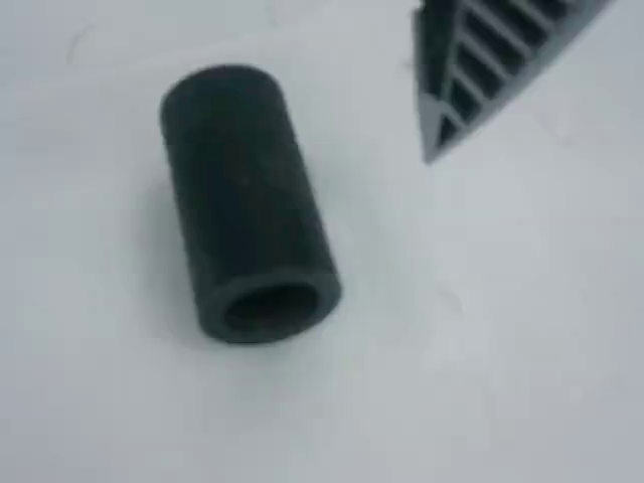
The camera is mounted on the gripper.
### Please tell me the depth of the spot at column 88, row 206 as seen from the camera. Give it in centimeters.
14.1 centimeters

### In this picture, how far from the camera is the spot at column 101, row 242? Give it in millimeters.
142 millimeters

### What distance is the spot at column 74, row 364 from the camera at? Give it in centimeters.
14.4 centimeters

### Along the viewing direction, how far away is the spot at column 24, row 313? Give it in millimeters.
143 millimeters

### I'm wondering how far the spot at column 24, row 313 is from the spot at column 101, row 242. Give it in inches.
1.3 inches

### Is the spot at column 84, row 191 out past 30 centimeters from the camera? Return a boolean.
False

